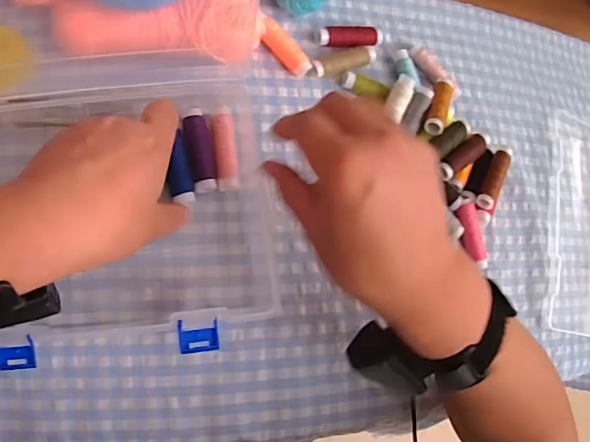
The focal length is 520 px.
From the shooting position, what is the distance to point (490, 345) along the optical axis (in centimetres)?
29.4

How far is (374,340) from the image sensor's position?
1.066 ft

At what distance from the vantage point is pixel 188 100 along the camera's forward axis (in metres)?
0.38

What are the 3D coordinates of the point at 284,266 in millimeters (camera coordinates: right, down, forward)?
(-7, 34, 390)

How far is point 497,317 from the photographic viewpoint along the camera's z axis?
29.9 cm

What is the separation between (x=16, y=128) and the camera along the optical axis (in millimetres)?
340

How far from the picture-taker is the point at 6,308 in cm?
22.8

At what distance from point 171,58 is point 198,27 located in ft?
0.16

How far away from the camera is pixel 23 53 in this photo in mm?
347

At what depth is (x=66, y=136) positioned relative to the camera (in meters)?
0.28

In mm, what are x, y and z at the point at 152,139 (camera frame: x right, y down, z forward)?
(-83, -48, 295)

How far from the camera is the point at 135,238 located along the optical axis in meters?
0.28

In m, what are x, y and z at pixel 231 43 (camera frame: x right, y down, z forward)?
(-0.043, -0.129, 0.365)
